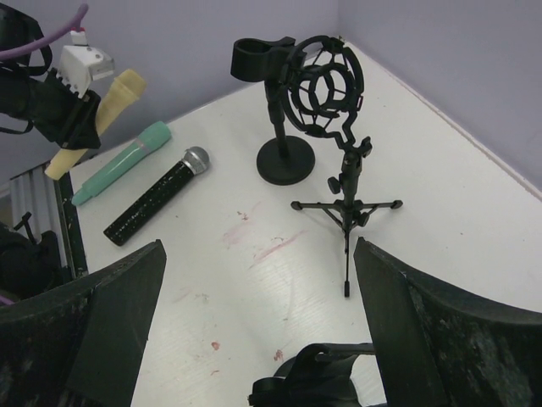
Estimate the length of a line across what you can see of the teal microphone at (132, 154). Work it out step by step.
True size ≈ 23.8 cm
Edge pixels: (72, 203), (167, 126)
Size in the image = √((167 - 72)² + (203 - 126)²) = 122 px
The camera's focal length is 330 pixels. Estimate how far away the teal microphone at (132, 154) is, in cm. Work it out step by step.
Distance from the camera = focal length × true size / size in the image = 330 × 23.8 / 122 = 64.4 cm
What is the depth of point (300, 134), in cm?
66.5
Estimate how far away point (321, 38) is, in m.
0.320
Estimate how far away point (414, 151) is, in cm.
60.2
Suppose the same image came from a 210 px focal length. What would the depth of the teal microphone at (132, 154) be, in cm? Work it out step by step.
Distance from the camera = focal length × true size / size in the image = 210 × 23.8 / 122 = 41.0 cm
